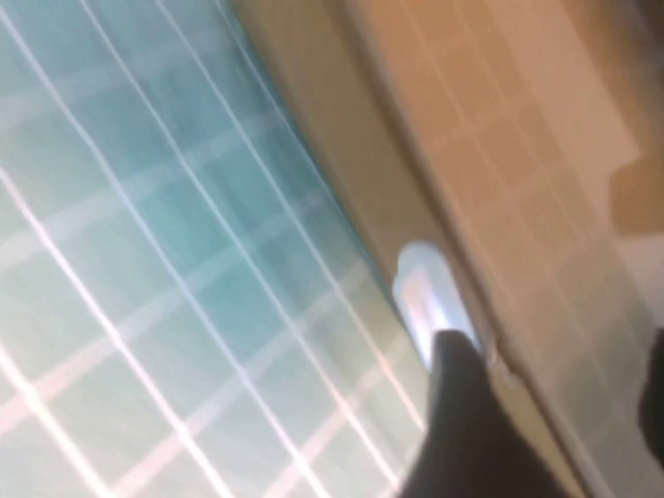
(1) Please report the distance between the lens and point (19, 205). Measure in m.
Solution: 0.266 metres.
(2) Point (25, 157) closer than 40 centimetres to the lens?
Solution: Yep.
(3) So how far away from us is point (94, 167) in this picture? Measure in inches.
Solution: 11.5 inches.
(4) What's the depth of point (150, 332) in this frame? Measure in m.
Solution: 0.285 metres.
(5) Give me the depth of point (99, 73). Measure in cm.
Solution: 30.9 centimetres.
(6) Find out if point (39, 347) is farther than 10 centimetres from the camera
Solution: Yep.
